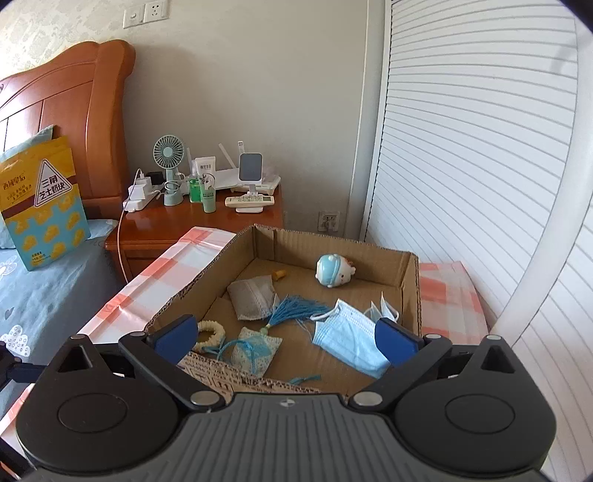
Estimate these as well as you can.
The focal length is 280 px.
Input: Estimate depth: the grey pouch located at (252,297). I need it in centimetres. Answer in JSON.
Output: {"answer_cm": 34.0}
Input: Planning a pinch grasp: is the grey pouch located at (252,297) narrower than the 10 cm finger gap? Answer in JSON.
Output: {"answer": true}
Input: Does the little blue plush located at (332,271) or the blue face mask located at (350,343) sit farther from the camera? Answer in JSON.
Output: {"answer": "little blue plush"}
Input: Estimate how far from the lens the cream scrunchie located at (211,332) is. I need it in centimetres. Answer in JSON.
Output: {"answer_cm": 31.0}
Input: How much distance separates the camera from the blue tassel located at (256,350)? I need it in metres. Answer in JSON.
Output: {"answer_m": 0.274}
